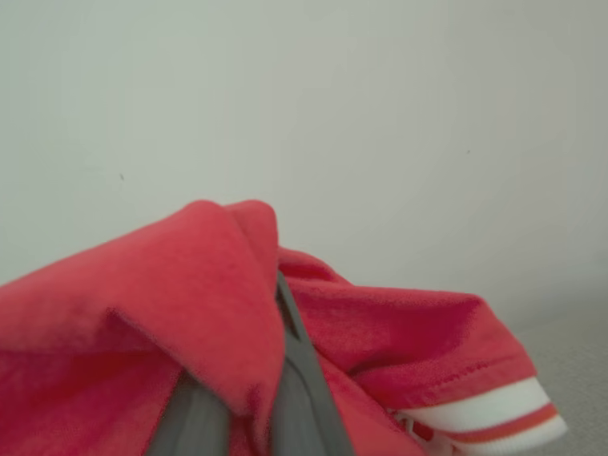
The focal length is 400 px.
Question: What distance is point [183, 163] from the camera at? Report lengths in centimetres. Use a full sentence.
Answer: The camera is separated from point [183, 163] by 52.6 centimetres.

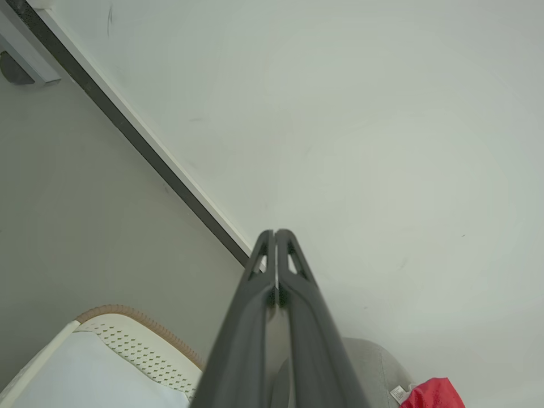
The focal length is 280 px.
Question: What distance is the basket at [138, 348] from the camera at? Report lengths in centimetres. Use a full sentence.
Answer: The camera is separated from the basket at [138, 348] by 40.6 centimetres.

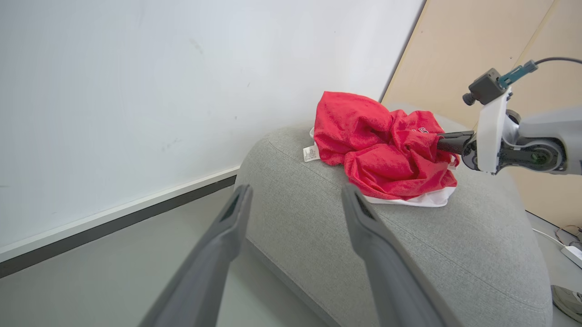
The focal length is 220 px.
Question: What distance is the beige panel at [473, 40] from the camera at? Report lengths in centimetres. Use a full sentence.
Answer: The camera is separated from the beige panel at [473, 40] by 107.9 centimetres.

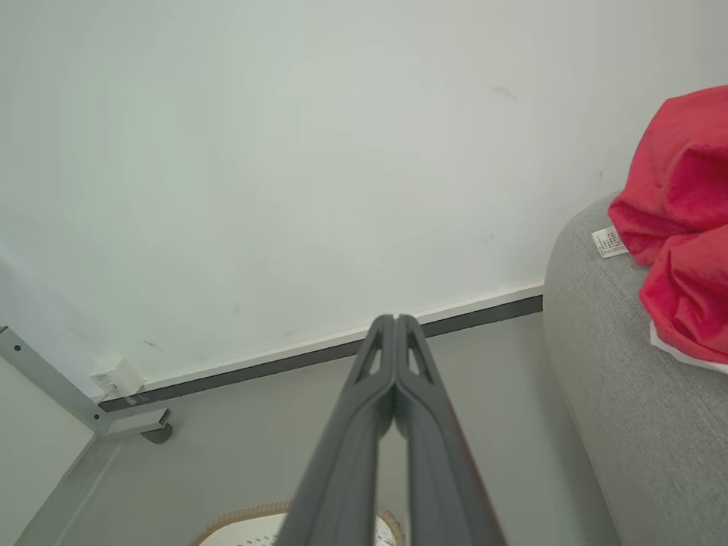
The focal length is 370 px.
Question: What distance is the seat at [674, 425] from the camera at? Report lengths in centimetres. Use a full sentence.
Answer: The camera is separated from the seat at [674, 425] by 19.7 centimetres.

